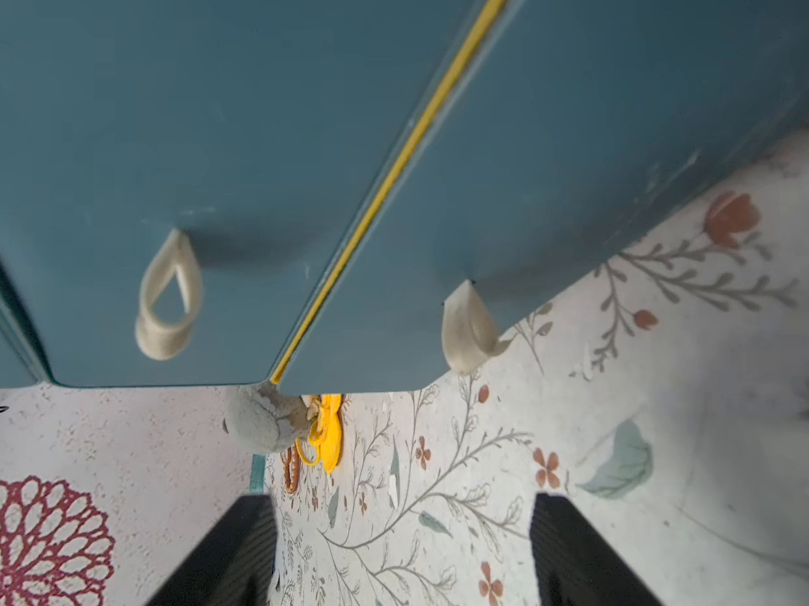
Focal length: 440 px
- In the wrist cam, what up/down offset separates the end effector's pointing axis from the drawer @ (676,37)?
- up by 88 mm
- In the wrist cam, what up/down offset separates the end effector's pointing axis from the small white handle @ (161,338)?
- up by 39 mm
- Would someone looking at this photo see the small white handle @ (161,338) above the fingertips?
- yes
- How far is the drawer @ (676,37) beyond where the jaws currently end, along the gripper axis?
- 14 mm
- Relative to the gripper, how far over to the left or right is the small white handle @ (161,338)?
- left by 47 mm
